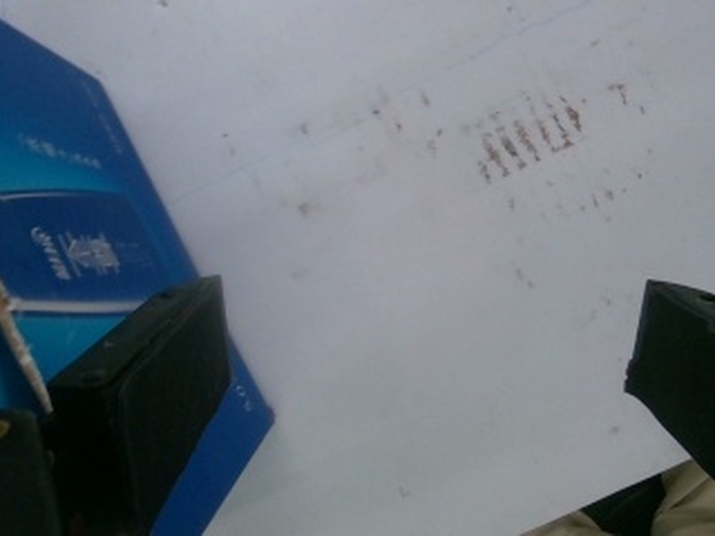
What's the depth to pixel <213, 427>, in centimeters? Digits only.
24.4
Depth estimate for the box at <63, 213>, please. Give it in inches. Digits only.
8.2
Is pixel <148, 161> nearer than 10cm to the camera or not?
nope
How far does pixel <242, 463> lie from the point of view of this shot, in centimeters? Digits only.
25.5
